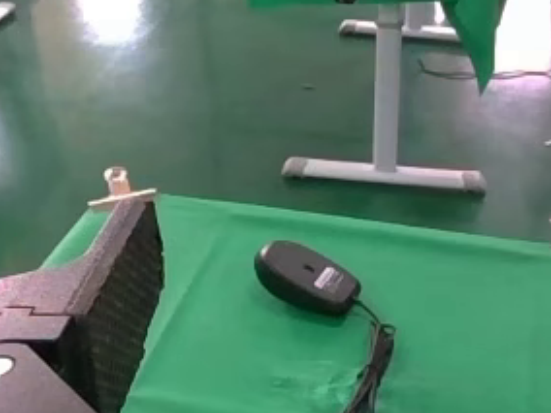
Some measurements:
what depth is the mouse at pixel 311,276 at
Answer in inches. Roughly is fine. It's 32 inches away.
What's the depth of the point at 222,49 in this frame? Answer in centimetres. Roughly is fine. Depth: 306 centimetres.
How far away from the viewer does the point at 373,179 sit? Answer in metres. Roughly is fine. 2.32 metres, roughly.
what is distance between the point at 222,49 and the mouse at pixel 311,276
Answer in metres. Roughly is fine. It comes to 2.36 metres.
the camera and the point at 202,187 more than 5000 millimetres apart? Nope
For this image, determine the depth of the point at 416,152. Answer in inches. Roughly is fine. It's roughly 96 inches from the lens.
